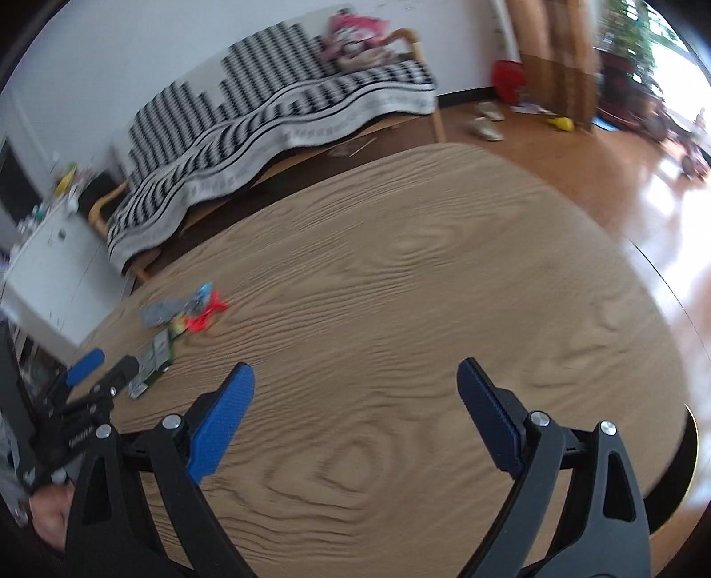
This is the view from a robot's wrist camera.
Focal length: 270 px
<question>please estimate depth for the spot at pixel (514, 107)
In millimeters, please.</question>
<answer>1350mm</answer>
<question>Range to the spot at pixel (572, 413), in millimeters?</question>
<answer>130mm</answer>
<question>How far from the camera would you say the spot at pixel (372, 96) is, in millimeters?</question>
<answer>798mm</answer>
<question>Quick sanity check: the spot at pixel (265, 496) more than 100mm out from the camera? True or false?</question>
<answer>True</answer>
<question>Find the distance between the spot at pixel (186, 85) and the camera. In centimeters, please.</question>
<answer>94.2cm</answer>
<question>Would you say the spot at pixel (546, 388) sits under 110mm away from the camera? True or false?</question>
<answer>False</answer>
